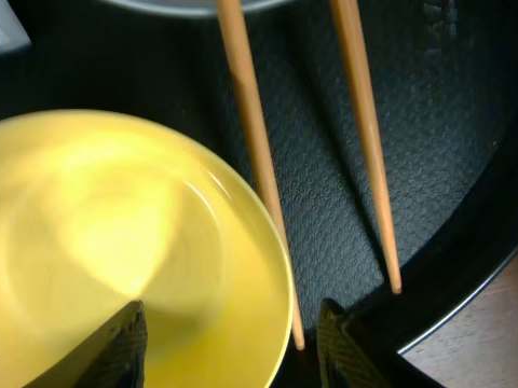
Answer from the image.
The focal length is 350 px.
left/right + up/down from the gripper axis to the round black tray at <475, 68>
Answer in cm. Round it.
11 cm right, then 6 cm up.
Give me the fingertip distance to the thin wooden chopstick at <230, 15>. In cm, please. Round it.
10 cm.
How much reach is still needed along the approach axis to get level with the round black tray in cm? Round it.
9 cm.
